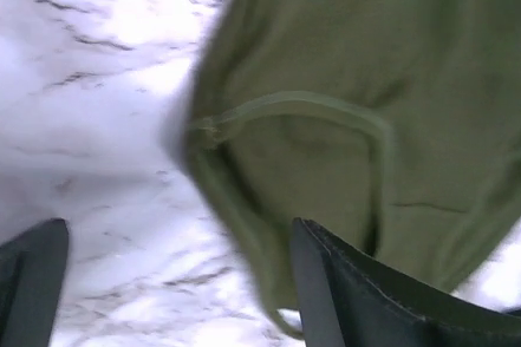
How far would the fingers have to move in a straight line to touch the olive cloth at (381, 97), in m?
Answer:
0.109
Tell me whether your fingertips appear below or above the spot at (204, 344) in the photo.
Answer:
above
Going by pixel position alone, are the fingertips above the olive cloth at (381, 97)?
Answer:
no
